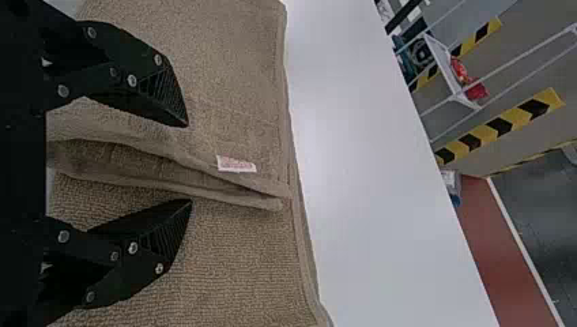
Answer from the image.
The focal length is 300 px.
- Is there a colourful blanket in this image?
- no
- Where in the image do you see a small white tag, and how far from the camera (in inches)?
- [236, 164], 8.5 inches
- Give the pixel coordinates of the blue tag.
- no blue tag in view
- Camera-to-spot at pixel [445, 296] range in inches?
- 11.7 inches
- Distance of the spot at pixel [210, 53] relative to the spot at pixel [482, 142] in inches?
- 83.4 inches
